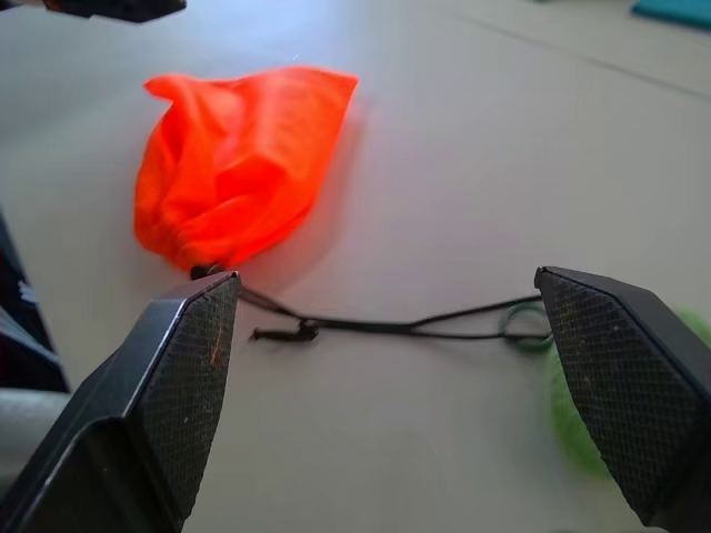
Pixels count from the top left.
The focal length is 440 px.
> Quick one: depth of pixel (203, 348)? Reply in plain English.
The distance from the camera to pixel (203, 348) comes out to 7.8 cm.
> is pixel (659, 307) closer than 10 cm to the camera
yes
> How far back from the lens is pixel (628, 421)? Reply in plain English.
From the lens, pixel (628, 421) is about 6.9 cm away.
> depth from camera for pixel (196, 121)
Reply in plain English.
Pixel (196, 121) is at a depth of 25.0 cm.
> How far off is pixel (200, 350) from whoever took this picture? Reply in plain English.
Pixel (200, 350) lies at roughly 7.6 cm from the camera.
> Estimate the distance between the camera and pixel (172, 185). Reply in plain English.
Measured from the camera, pixel (172, 185) is 22.3 cm away.
